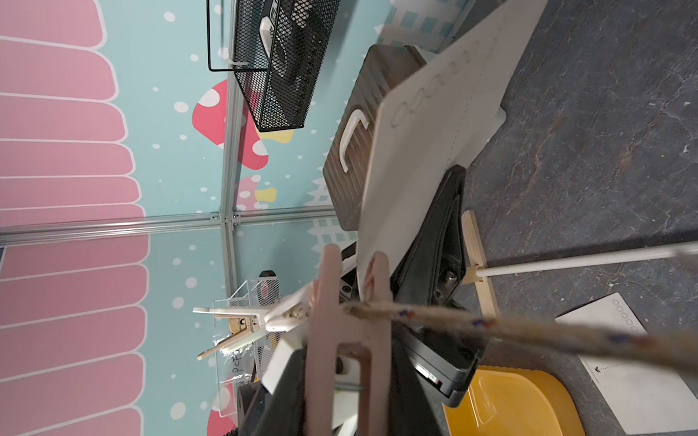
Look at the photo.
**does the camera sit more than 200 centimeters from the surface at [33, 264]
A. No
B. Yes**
A

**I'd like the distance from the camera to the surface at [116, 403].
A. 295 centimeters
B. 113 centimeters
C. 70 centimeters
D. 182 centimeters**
C

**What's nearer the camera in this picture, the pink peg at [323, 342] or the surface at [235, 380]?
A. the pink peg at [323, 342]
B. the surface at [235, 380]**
A

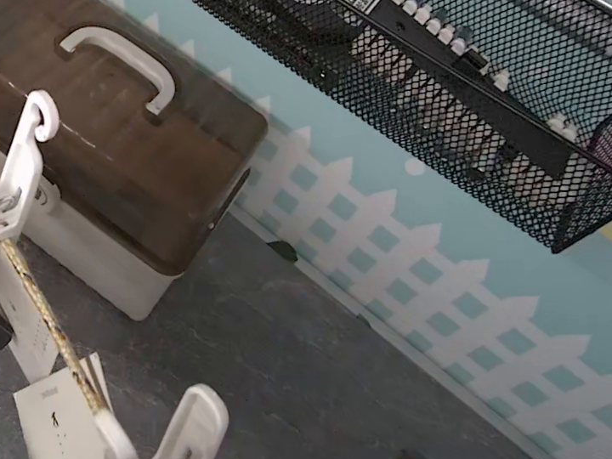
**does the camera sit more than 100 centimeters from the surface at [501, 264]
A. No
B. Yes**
A

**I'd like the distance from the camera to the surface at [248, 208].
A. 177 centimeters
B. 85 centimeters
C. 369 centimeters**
B

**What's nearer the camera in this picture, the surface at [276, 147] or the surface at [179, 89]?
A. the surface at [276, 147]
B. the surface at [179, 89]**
B

